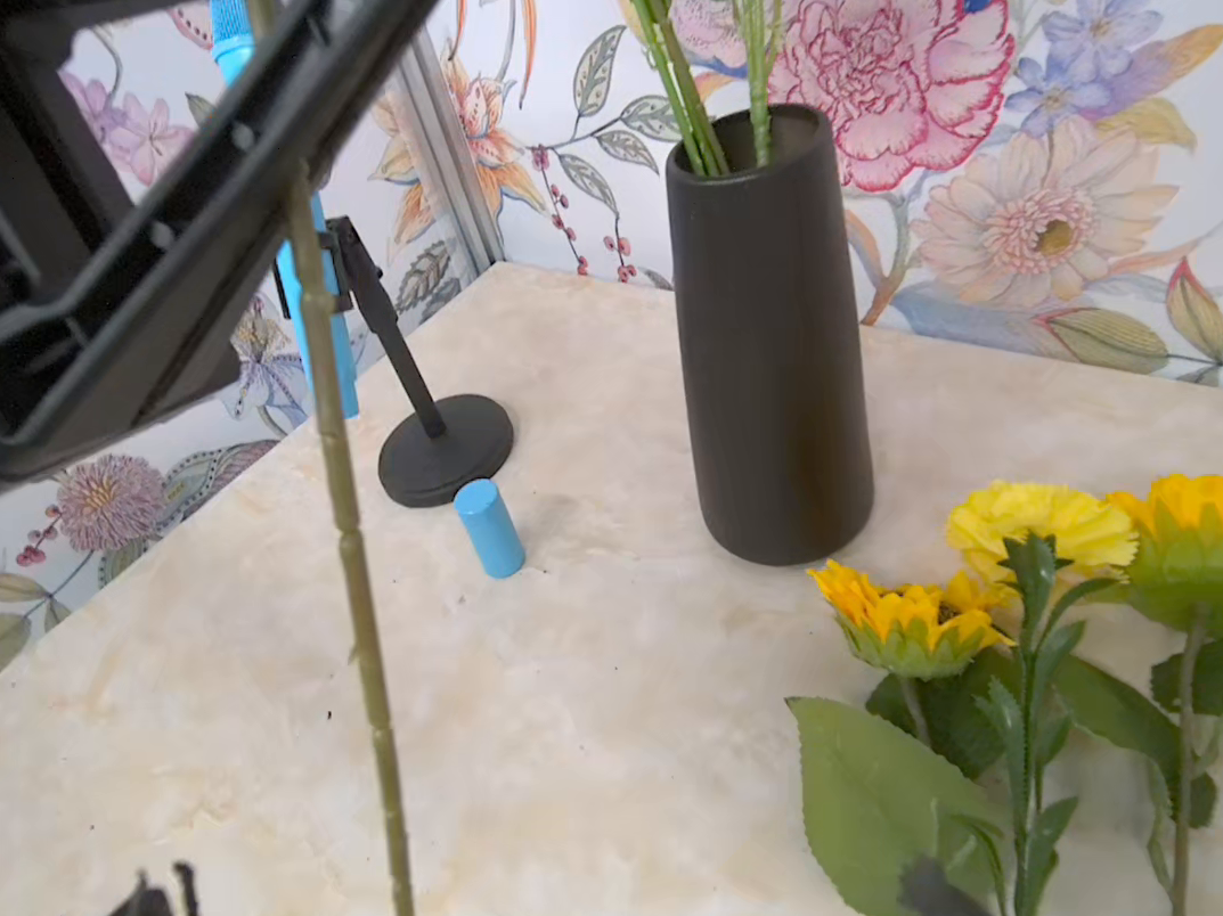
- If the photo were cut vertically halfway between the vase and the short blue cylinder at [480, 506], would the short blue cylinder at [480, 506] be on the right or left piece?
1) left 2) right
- 1
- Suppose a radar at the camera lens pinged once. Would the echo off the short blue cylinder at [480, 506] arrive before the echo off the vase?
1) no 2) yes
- 1
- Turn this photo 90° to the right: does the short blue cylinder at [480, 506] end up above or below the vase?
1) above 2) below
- 1
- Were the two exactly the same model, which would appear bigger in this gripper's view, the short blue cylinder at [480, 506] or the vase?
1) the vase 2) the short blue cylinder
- 1
